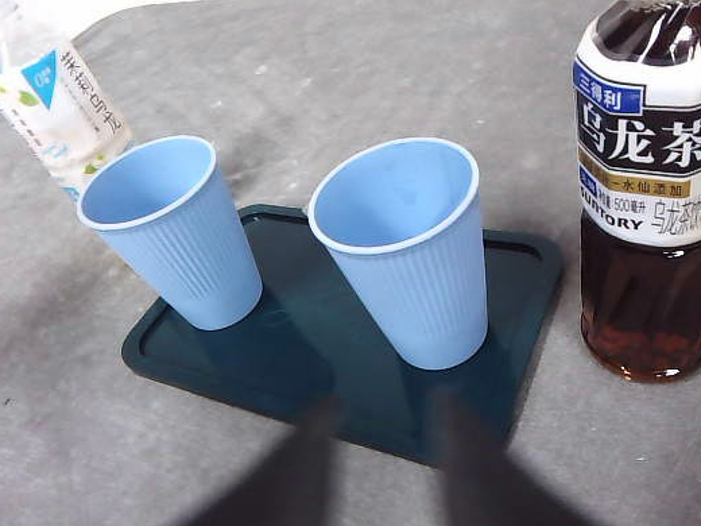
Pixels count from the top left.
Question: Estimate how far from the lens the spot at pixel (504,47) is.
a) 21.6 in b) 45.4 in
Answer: a

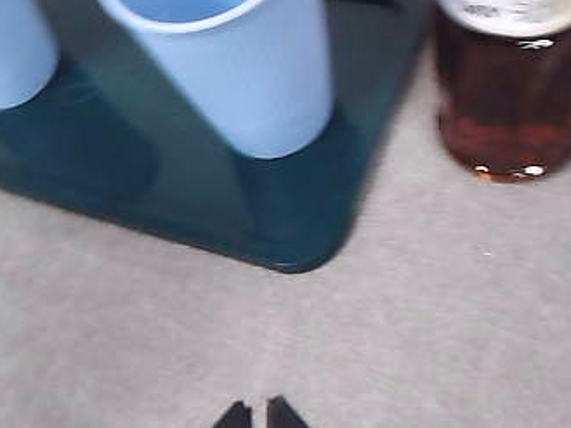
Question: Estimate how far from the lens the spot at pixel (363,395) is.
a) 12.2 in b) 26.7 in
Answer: a

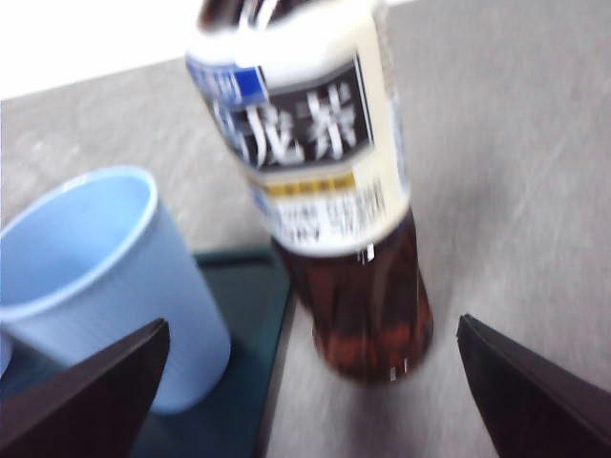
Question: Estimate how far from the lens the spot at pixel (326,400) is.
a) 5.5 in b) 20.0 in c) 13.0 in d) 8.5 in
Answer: d

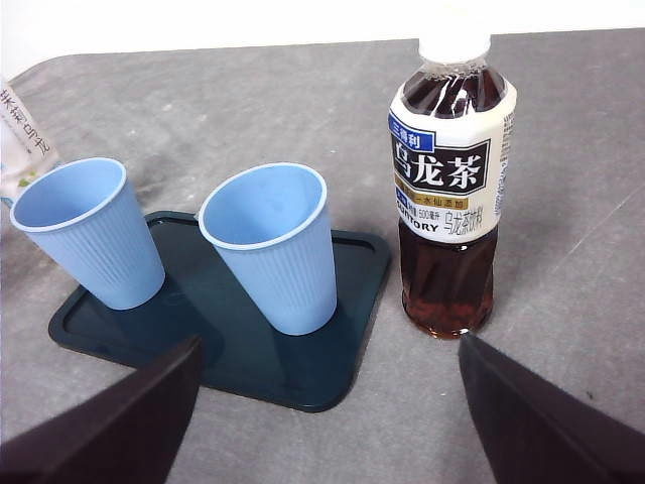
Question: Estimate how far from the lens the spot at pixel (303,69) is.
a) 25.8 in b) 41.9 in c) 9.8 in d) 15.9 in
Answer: a

